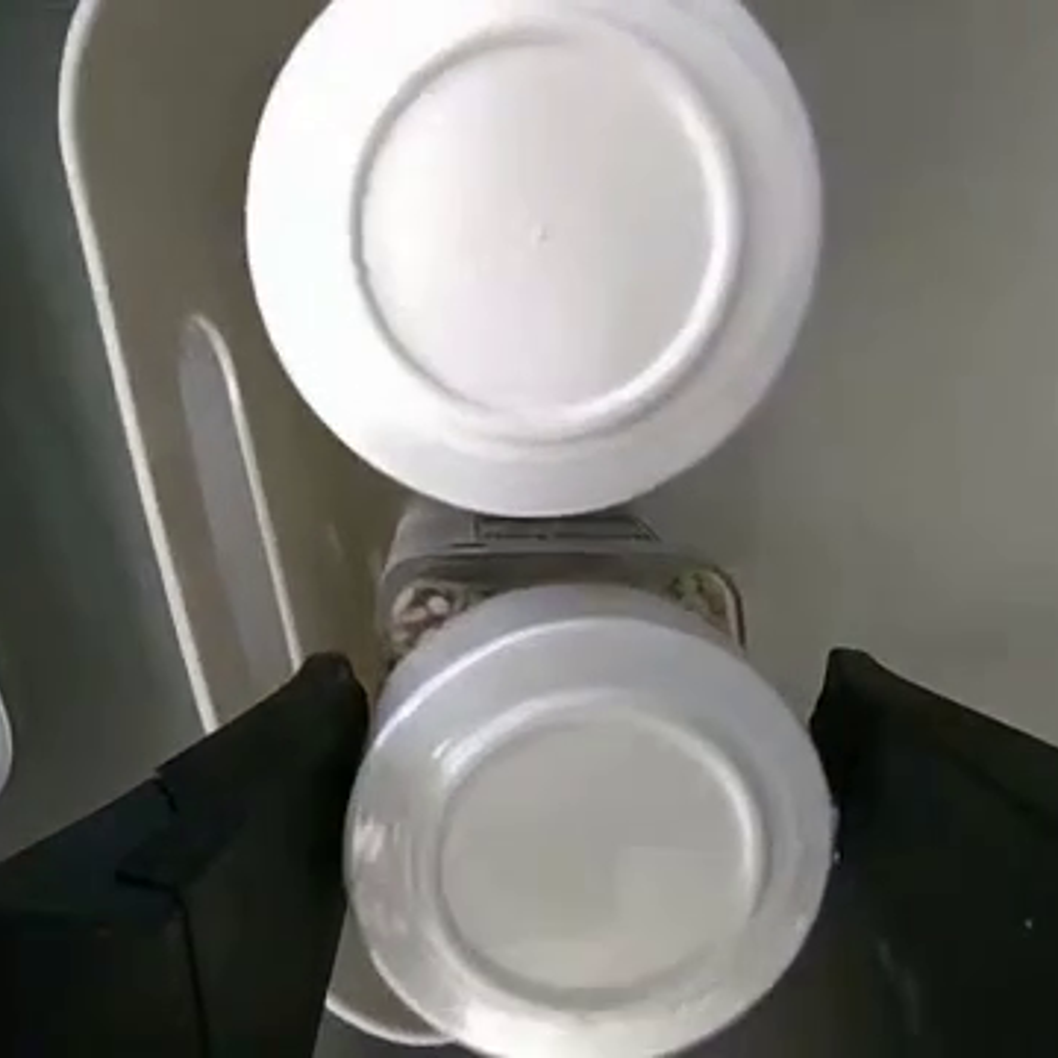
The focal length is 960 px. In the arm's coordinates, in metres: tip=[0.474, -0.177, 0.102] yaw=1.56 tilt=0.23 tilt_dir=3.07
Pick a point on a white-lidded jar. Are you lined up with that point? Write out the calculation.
White-lidded jar: pixel (533, 166)
Spot straight below the gripper: (587, 711)
Error right in the image ≈ -0.008 m
Error up in the image ≈ 0.051 m
Image right, in the arm's axes = (cos(yaw), sin(yaw)) = (cos(1.56), sin(1.56)) = (0.011, 1.000)
Image up, in the arm's axes = (-sin(yaw), cos(yaw)) = (-1.000, 0.011)
Move = error right · image right + error up · image up = -0.008 · (0.011, 1.000) + 0.051 · (-1.000, 0.011) = (-0.051, -0.007) m
Target = tip + move = (0.474, -0.177) + (-0.051, -0.007) = (0.423, -0.184) m
Distance to move = √((-0.051)² + (-0.007)²) = 0.051 m
Lined up (within 0.02 m)? 0.051 ≥ 0.02, so no
